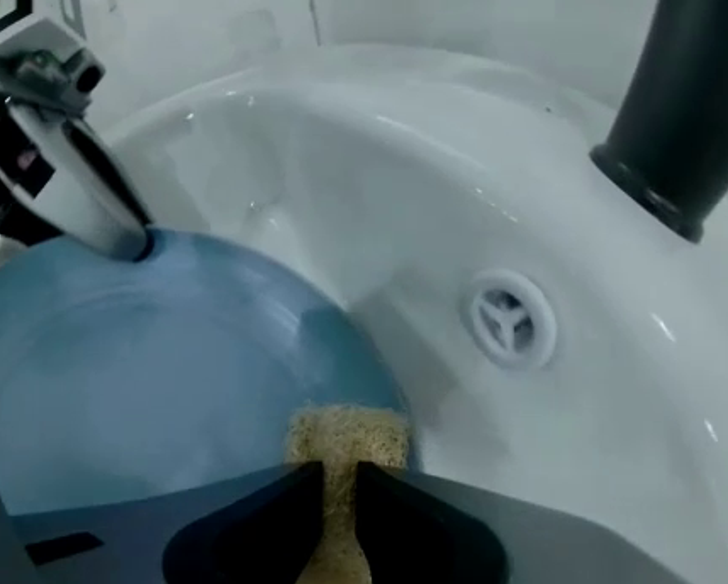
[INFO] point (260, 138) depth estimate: 19.0 cm
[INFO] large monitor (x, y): no large monitor visible
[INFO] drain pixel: (509, 320)
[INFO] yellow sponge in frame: yep
